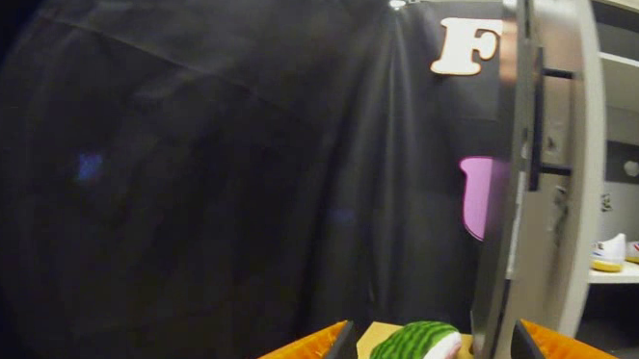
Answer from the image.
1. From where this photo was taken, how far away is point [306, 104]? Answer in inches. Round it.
It's 25 inches away.
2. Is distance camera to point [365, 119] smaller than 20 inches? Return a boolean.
false
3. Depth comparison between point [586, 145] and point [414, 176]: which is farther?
Point [414, 176] is more distant.
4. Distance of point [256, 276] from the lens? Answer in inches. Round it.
I'd estimate 21 inches.
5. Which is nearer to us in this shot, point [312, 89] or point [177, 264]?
Point [177, 264] is closest.
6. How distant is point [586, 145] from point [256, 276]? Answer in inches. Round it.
About 21 inches apart.
